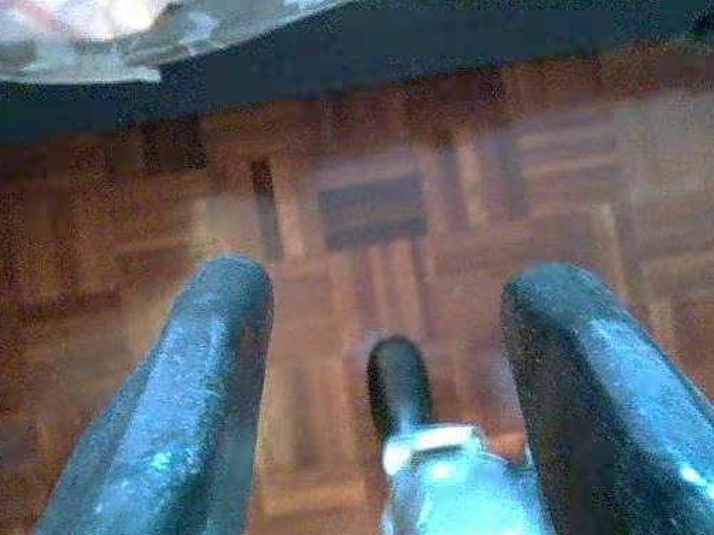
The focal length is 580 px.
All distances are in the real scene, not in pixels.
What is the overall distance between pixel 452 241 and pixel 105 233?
0.432m

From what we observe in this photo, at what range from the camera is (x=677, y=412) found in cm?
6.1

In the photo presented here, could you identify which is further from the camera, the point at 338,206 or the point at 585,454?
the point at 338,206

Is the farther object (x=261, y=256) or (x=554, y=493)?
(x=261, y=256)

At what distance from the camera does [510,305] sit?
0.327ft

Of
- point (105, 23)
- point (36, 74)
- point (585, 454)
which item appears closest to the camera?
point (585, 454)

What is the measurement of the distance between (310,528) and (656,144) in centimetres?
65.1

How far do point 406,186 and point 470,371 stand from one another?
0.802ft

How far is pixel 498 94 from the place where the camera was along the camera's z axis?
71.5 cm

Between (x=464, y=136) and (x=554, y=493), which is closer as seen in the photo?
(x=554, y=493)

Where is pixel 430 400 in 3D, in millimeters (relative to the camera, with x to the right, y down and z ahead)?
(85, 155, 660)

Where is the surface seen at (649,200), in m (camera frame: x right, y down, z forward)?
(0.370, -0.084, 0.724)

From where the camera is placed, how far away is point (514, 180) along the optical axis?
72.0 centimetres

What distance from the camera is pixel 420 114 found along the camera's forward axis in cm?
71.3

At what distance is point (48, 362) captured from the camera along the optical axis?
2.293 ft

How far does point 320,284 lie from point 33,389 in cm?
38.1

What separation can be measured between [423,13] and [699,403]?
1.602 ft

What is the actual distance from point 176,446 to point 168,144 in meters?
0.703

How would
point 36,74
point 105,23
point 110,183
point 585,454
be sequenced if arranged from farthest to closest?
point 110,183 → point 36,74 → point 105,23 → point 585,454

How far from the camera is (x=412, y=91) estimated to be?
71.4 cm

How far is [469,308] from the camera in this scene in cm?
71.8

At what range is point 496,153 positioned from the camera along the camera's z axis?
0.718m

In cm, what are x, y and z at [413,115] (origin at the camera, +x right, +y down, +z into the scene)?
(7.1, -19.0, 71.3)
